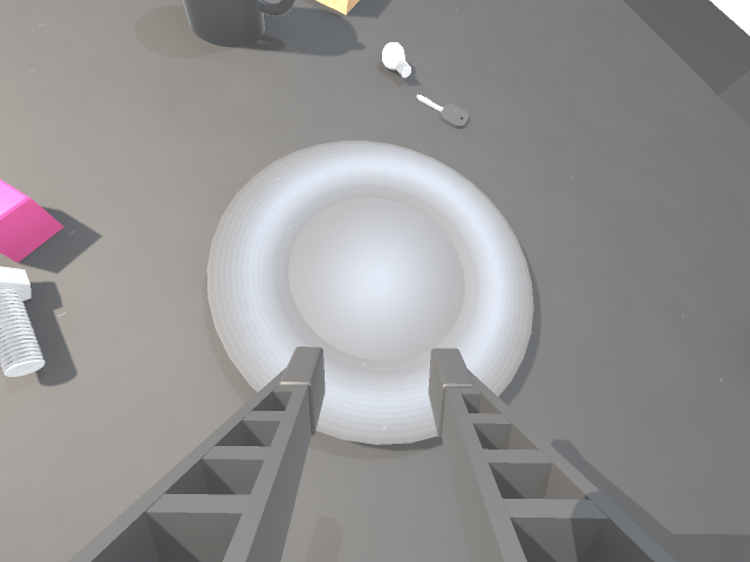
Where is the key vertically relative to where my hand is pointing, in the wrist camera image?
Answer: up by 121 mm
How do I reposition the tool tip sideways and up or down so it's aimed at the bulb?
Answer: right by 17 mm, up by 172 mm
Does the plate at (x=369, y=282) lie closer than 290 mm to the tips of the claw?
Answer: yes
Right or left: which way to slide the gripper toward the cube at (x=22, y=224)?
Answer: left
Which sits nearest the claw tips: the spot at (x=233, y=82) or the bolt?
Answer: the bolt
